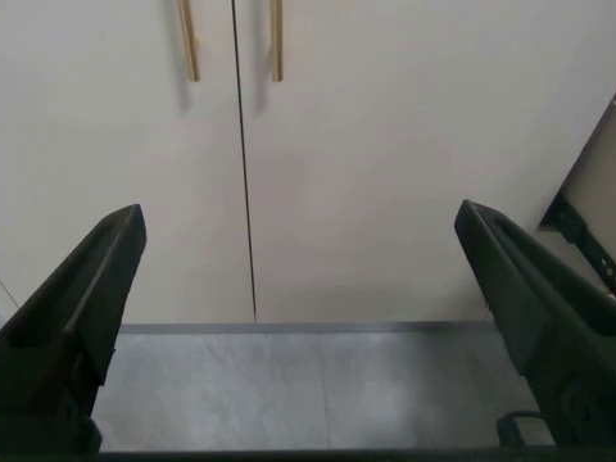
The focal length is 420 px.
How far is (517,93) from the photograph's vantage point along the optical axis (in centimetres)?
48.2

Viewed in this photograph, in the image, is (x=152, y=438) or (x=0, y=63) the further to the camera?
(x=152, y=438)

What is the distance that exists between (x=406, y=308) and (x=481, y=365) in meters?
0.23

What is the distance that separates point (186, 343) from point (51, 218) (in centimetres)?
39.9

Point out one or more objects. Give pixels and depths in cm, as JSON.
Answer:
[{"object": "cabinet doors", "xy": [252, 152], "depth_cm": 50.3}]

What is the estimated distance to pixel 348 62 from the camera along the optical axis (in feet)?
1.44

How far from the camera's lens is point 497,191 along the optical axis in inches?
22.86

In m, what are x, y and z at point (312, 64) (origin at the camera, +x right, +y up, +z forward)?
(0.003, 0.171, 0.436)

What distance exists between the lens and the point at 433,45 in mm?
436

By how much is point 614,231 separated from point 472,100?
237mm

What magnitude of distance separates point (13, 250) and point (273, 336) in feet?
1.64

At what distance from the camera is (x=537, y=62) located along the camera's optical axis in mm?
460

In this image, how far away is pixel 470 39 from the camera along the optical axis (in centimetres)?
43.5

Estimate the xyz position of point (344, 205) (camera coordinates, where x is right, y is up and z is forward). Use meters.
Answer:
(0.047, 0.034, 0.575)

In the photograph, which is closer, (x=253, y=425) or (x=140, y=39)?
(x=140, y=39)

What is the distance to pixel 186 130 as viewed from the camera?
474mm

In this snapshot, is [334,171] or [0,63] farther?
[334,171]

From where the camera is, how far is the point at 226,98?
45.3cm
